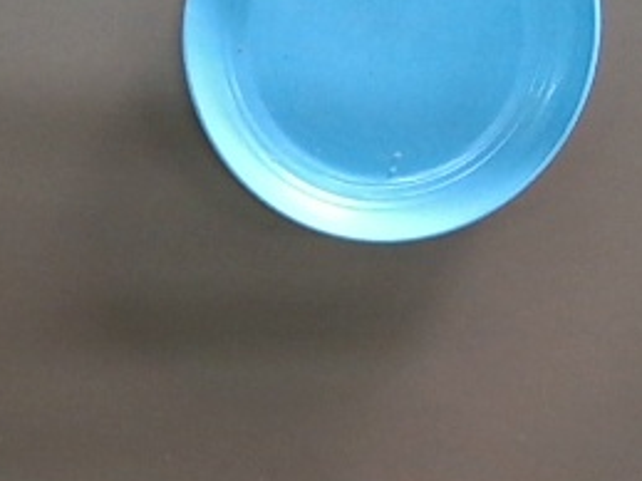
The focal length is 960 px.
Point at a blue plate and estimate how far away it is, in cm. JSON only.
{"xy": [395, 11], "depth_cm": 47.0}
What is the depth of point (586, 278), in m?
0.530
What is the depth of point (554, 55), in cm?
47.1
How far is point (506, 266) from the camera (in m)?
0.525
